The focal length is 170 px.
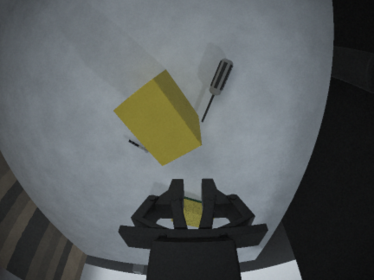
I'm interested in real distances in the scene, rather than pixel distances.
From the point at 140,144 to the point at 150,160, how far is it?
38 millimetres

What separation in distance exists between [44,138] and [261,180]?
0.495 meters

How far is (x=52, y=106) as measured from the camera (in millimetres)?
247

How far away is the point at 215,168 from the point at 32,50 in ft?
1.419

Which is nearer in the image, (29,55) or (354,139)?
(29,55)

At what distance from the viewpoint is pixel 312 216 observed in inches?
19.55

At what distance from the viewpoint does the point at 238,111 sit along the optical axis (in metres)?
0.253

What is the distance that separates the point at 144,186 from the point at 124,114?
0.711 ft

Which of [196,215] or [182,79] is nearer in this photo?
[182,79]

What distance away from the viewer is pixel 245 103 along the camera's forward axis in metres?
0.247

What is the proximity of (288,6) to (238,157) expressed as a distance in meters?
0.279

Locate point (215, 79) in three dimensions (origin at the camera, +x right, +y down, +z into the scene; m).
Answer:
(0.038, -0.084, 0.216)

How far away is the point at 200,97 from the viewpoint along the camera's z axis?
0.802ft

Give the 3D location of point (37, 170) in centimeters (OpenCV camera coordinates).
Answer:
(-42.6, 7.9, 33.5)

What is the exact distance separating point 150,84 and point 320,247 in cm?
76.6

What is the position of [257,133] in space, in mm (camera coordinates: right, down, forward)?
(122, -12, 272)

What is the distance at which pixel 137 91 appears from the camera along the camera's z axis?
153 mm

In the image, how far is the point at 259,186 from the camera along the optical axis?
1.105 ft

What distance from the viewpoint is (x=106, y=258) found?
2.070 ft

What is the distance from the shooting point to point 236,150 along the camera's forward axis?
289 mm
